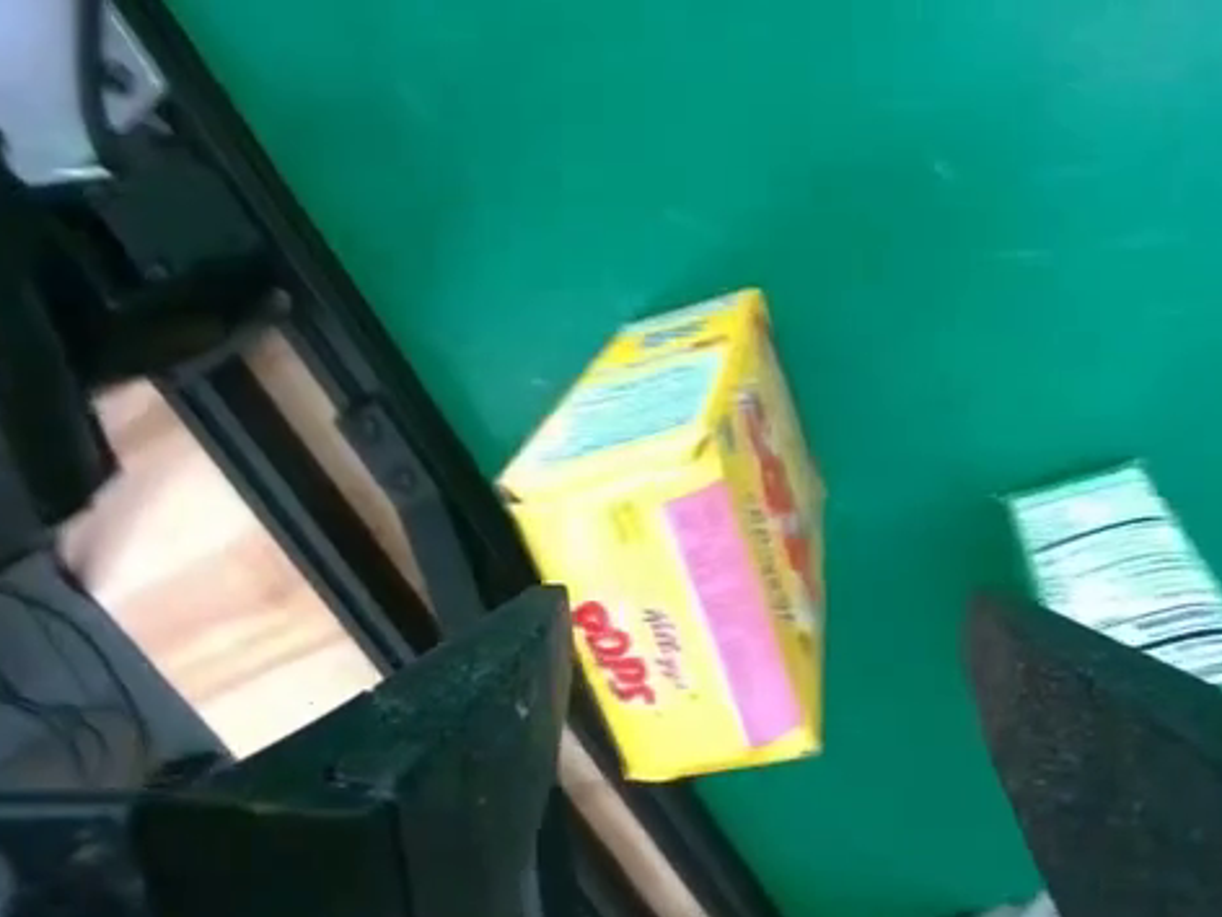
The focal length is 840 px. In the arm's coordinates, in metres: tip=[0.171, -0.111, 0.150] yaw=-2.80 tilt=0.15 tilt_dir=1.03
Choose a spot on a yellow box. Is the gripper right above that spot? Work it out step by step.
Yellow box: pixel (682, 540)
Spot straight below the gripper: (788, 305)
Gap right in the image ≈ -0.018 m
Gap up in the image ≈ -0.014 m
Image right, in the arm's axes = (cos(yaw), sin(yaw)) = (cos(-2.80), sin(-2.80)) = (-0.942, -0.335)
Image up, in the arm's axes = (-sin(yaw), cos(yaw)) = (0.335, -0.942)
Move = gap right × image right + gap up × image up = -0.018 × (-0.942, -0.335) + (-0.014) × (0.335, -0.942) = (0.012, 0.019) m
Target = tip + move = (0.171, -0.111) + (0.012, 0.019) = (0.183, -0.092) m
Length of the move = √(0.012² + 0.019²) = 0.022 m
Lined up (within 0.02 m)? 0.022 ≥ 0.02, so no
